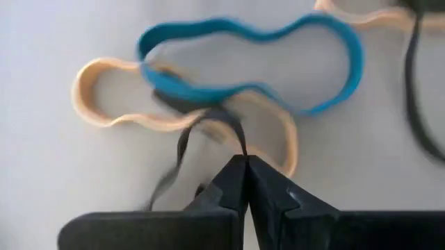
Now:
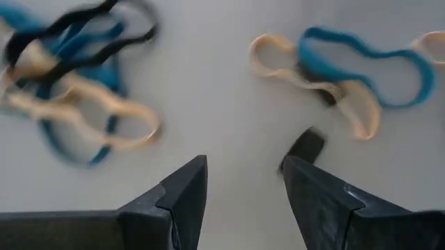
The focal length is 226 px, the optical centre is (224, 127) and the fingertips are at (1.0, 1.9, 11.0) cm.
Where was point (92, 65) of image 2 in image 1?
out of view
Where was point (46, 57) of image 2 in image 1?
out of view
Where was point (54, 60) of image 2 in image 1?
out of view
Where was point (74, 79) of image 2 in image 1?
out of view
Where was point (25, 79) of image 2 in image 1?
out of view
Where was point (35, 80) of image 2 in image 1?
out of view
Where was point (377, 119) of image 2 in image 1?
[295, 140]
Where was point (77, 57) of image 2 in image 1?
out of view
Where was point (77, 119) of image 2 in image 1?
out of view
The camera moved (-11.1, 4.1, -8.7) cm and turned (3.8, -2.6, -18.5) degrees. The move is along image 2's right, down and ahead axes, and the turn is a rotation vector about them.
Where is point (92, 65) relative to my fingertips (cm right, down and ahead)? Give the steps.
Same point in image 1: out of view, so can't triangulate
Depth by eye ≈ 22.8 cm
Right of the camera ≈ -13.5 cm
Down from the camera ≈ -6.3 cm
Offset = (right, down, depth) - fingertips = (-13.5, -6.3, 22.8) - (1.0, 1.9, 11.0) = (-14.5, -8.2, 11.8) cm
Between the fingers? no
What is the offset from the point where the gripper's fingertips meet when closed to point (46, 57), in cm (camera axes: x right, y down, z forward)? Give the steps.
Same point in image 1: out of view, so can't triangulate
Depth by eye ≈ 22.9 cm
Right of the camera ≈ -18.3 cm
Down from the camera ≈ -7.1 cm
Offset = (right, down, depth) - fingertips = (-18.3, -7.1, 22.9) - (1.0, 1.9, 11.0) = (-19.3, -9.0, 11.9) cm
Between the fingers? no
